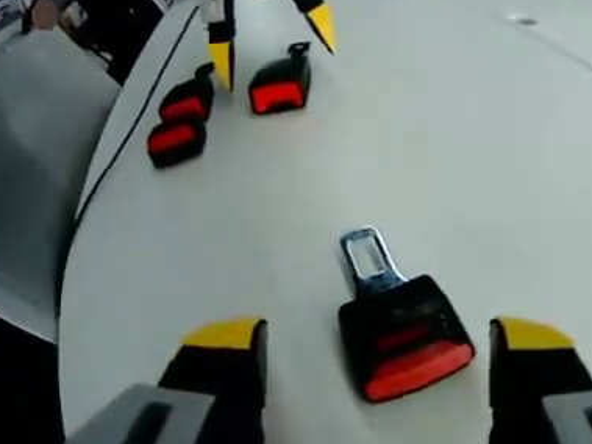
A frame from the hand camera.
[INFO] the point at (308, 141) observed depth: 25.0 cm.
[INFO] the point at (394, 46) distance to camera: 32.7 cm.
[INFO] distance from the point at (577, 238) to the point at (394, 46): 29.1 cm.
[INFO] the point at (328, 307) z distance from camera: 16.6 cm.
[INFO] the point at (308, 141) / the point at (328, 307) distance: 13.6 cm.
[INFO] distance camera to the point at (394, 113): 24.9 cm.
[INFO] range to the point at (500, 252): 15.4 cm.
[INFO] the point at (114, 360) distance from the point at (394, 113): 27.6 cm.
